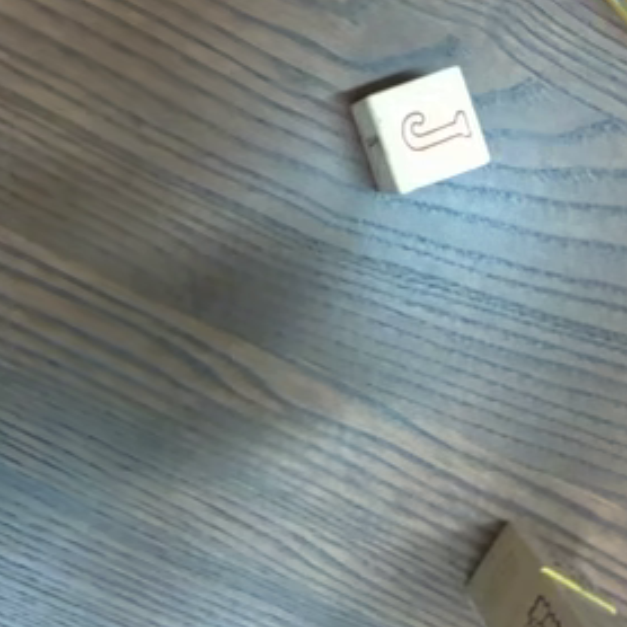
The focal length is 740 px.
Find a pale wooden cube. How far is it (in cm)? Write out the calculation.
Pixel: (418, 122)
Edges: (367, 151), (474, 115)
Apparent span = √((474 - 367)² + (151 - 115)²) = 113 px
True span ≈ 3.3 cm
Distance from the camera = focal length × true span / apparent span = 740 × 3.3 / 113 = 21.6 cm
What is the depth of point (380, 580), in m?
0.25
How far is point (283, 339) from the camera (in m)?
0.24
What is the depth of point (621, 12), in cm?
24.5
